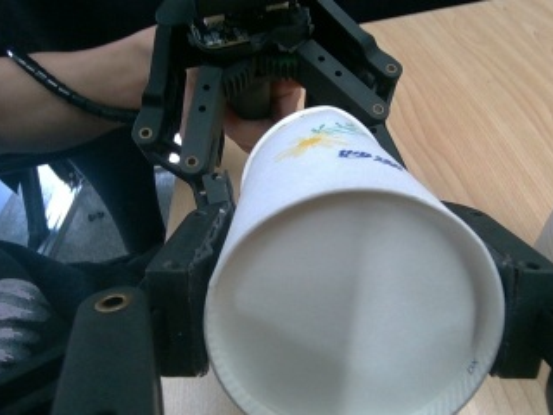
Can you tell how far the spot at pixel (534, 54) is from the camera? Measure in cm. Roughly is fine. Answer: 37 cm.
Can you tell how far the spot at pixel (64, 294) is from the camera? Measure in cm. Roughly is fine. Answer: 33 cm.
Can you tell how far the spot at pixel (130, 66) is from the camera? Measure in cm. Roughly is fine. Answer: 28 cm.
Can you tell how far the spot at pixel (457, 191) is from the camera? Measure in cm. Roughly is fine. Answer: 27 cm.
